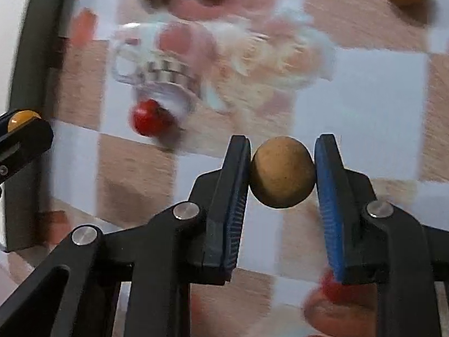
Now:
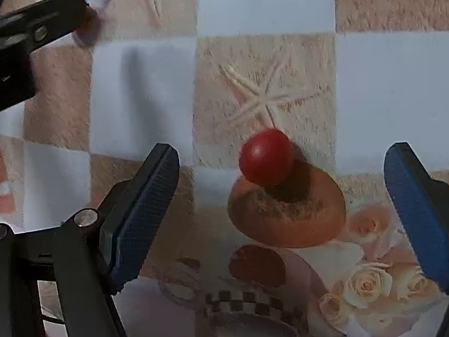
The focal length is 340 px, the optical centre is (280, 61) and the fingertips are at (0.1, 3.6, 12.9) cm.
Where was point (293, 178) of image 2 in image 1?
[362, 291]
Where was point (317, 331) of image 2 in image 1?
out of view
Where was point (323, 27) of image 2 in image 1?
[406, 175]
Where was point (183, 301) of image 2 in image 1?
out of view
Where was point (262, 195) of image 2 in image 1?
[332, 302]
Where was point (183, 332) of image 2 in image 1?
out of view
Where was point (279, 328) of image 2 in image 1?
out of view
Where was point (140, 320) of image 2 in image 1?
out of view
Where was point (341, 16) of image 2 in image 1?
[425, 166]
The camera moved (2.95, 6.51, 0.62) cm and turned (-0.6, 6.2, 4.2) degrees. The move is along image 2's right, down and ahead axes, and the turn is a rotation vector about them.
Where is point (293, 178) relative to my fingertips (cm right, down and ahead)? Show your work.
Same point in image 1: (362, 291)
Lens distortion: too large to triangulate
Depth ≈ 14.3 cm
Right of the camera ≈ 0.6 cm
Down from the camera ≈ 5.1 cm
From the fingertips = (right, down, depth) - fingertips = (0.6, 5.1, 14.3) - (0.1, 3.6, 12.9) = (0.5, 1.5, 1.4) cm
Between the fingers? maybe
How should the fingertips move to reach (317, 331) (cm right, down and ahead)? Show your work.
Same point in image 1: out of view, so can't triangulate
Depth ≈ 12.2 cm
Right of the camera ≈ 1.8 cm
Down from the camera ≈ 12.7 cm
From the fingertips = (right, down, depth) - fingertips = (1.8, 12.7, 12.2) - (0.1, 3.6, 12.9) = (1.7, 9.1, -0.7) cm
Between the fingers? no
